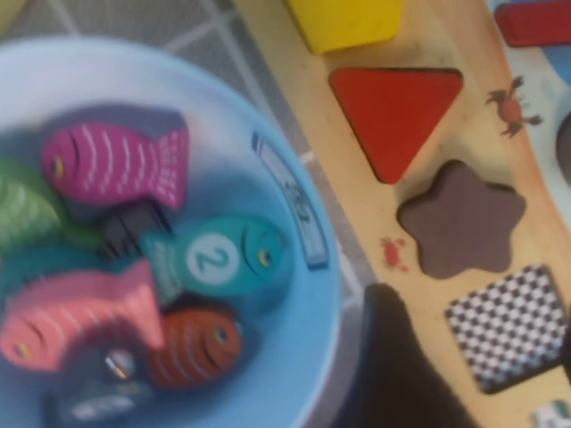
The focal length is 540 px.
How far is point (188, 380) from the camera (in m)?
0.159
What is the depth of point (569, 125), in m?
0.152
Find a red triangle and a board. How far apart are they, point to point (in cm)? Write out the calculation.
Red triangle: at (393, 111), depth ≈ 14.9 cm
Board: at (535, 178), depth ≈ 15.7 cm
Difference across the image ≈ 4.6 cm
Depth difference = 15.7 − 14.9 = 0.8 cm
Total distance = √(difference across the image² + depth difference²) = √(4.6² + 0.8²) = 4.7 cm
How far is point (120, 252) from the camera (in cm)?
16.5
